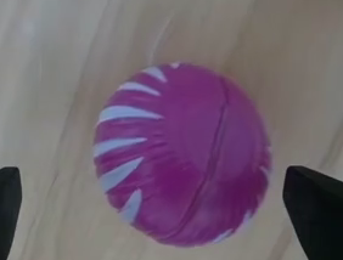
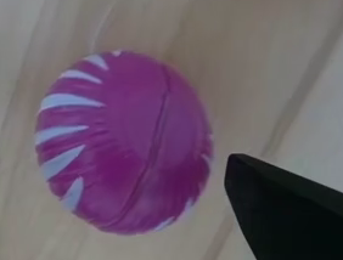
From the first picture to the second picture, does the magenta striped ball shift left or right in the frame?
left

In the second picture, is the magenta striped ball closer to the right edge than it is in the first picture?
no

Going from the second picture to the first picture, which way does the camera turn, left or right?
left

